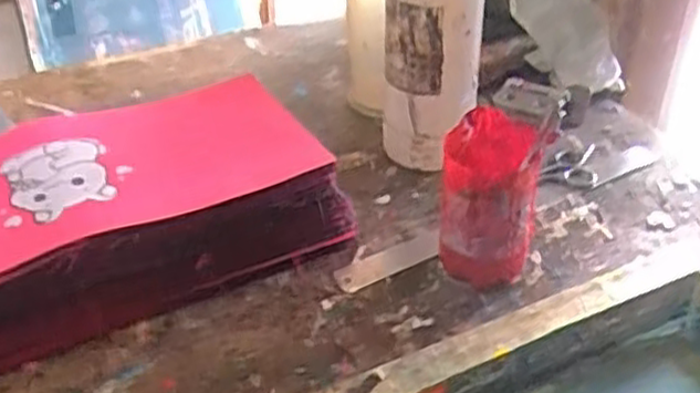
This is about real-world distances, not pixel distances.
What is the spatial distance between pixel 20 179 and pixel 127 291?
11.3 cm

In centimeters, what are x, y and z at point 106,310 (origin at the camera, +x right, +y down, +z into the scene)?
(-16.7, 7.8, 56.1)

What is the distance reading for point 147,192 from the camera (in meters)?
0.569

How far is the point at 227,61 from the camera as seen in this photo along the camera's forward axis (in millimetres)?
883

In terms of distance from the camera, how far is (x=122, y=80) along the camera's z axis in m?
0.844

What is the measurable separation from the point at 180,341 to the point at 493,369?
0.215 m

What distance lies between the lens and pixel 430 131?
0.686 m

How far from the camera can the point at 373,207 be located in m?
0.670

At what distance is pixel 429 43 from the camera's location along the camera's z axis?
0.620 m

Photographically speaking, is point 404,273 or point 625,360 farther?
point 404,273

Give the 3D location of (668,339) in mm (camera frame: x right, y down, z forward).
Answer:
(214, 96, 538)

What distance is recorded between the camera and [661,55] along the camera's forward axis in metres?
0.760

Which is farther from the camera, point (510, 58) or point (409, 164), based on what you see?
point (510, 58)

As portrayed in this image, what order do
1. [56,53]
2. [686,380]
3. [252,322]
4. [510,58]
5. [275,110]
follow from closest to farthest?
[686,380]
[252,322]
[275,110]
[510,58]
[56,53]

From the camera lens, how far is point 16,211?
55.9 cm

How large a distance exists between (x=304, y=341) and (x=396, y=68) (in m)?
0.231

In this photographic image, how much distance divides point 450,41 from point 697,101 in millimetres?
292

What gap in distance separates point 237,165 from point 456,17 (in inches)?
7.88

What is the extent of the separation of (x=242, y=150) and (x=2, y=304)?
19.2 centimetres

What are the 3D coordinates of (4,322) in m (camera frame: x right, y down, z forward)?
(-0.223, 0.081, 0.530)

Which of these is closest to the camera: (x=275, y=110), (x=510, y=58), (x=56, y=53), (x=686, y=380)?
(x=686, y=380)

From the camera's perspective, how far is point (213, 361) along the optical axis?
54.4cm

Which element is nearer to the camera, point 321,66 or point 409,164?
point 409,164
